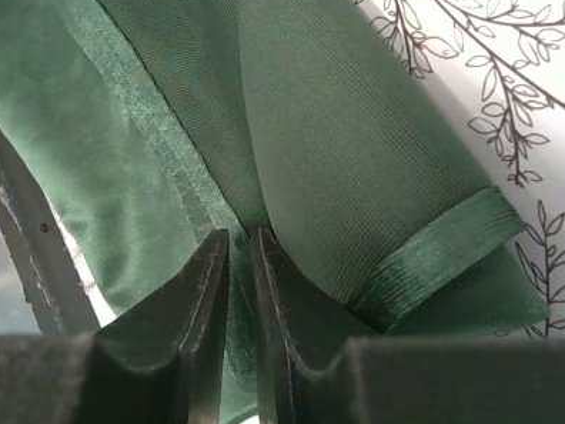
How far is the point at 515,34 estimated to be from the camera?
3.51 inches

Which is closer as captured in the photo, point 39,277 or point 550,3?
point 550,3

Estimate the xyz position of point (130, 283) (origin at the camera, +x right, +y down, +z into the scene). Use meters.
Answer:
(-0.056, 0.026, 0.206)

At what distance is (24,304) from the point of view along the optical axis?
41.3cm

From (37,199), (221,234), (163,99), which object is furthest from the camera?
(37,199)

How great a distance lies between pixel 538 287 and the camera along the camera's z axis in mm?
101

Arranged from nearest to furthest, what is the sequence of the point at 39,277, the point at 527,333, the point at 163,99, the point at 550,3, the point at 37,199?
the point at 550,3
the point at 527,333
the point at 163,99
the point at 37,199
the point at 39,277

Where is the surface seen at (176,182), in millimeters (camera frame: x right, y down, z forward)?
(-31, -9, 164)

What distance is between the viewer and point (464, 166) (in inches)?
3.86

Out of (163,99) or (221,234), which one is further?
(163,99)

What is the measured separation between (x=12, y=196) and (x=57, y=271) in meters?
0.070

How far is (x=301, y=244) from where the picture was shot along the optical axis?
12.1 centimetres

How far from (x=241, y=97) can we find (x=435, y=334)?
69mm

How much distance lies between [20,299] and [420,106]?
1.318 ft

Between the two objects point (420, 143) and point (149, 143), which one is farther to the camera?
point (149, 143)

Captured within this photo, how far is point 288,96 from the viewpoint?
11.5cm

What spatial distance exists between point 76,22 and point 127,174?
54 millimetres

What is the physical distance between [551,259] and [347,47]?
51mm

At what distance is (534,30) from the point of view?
8.7 cm

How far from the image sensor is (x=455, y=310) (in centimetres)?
10.2

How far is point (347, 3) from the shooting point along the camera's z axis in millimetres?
106

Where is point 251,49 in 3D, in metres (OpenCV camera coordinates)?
(-0.007, -0.035, 0.120)
